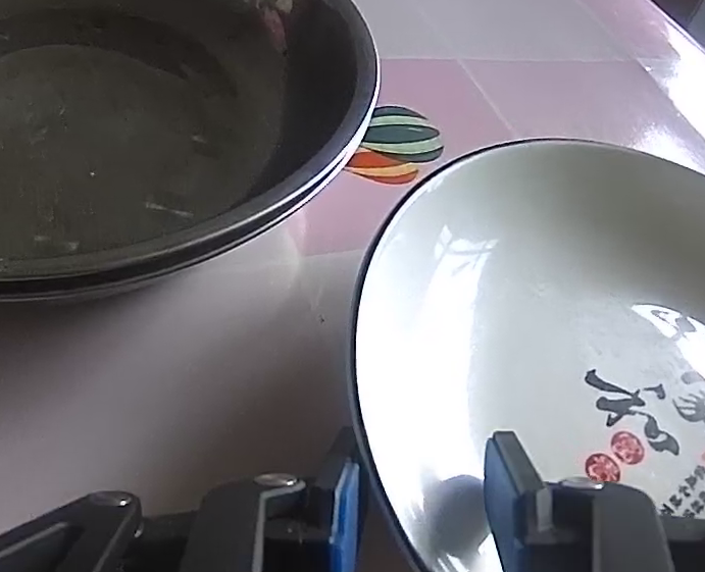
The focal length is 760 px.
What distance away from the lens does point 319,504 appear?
104 mm

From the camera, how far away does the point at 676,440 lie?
183 millimetres

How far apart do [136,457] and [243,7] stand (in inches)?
6.29

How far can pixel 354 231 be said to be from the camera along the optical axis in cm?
22.5

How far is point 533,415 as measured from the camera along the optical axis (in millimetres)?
178

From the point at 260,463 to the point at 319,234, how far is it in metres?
0.077

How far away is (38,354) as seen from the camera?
0.573 feet

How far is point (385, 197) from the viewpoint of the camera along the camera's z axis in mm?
239

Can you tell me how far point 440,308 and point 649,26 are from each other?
0.282 metres

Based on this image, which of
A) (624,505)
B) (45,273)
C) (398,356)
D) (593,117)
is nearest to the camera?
(624,505)

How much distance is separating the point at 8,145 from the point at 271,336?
0.103 m

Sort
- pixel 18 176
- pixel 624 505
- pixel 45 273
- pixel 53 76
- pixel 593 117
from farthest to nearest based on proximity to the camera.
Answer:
pixel 593 117, pixel 53 76, pixel 18 176, pixel 45 273, pixel 624 505

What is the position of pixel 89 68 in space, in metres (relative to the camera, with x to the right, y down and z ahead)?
(-0.090, -0.073, 0.241)

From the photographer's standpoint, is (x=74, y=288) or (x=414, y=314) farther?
(x=414, y=314)

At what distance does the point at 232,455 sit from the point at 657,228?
13.8cm

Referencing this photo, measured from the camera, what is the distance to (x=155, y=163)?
220 millimetres

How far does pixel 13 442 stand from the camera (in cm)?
15.8

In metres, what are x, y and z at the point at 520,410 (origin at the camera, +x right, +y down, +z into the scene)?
(0.040, 0.030, 0.178)

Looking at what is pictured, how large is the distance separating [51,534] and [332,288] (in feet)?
0.432

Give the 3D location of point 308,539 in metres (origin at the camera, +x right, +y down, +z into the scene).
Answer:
(-0.006, 0.034, 0.098)

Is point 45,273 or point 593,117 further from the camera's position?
point 593,117

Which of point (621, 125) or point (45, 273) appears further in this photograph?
point (621, 125)

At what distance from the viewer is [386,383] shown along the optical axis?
156mm
